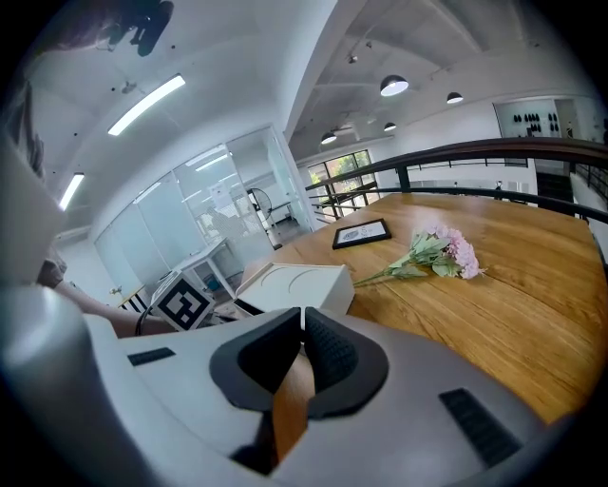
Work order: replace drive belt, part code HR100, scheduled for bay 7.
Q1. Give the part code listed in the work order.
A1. HR100

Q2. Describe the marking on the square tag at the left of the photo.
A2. It has a black-and-white blocky pattern, like a fiducial marker.

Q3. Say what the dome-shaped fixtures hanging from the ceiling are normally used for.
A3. Lighting the room

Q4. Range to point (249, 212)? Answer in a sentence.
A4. Point (249, 212) sits 2.54 meters from the camera.

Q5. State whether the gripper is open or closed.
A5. Closed or nearly closed

